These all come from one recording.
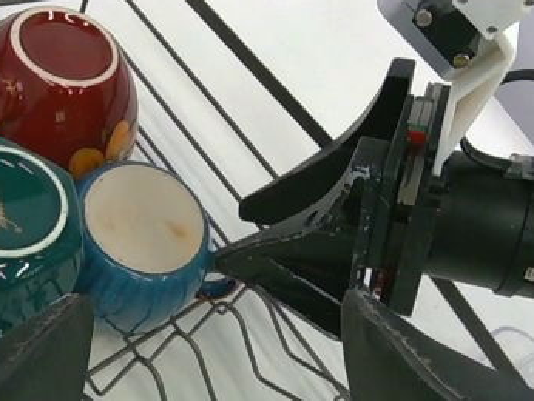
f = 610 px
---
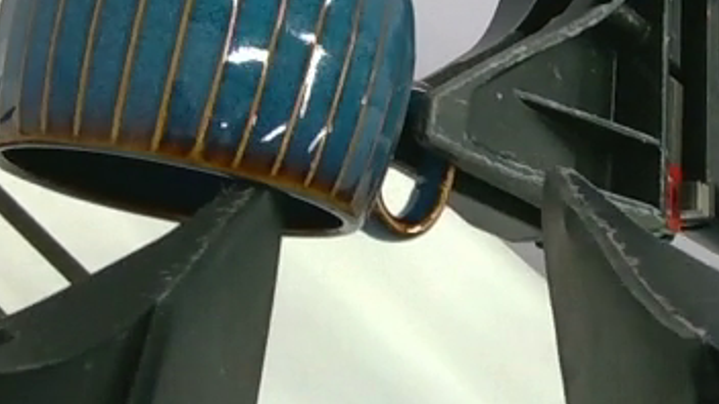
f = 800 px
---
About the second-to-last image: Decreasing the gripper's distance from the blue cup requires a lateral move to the left.
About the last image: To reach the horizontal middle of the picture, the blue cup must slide right.
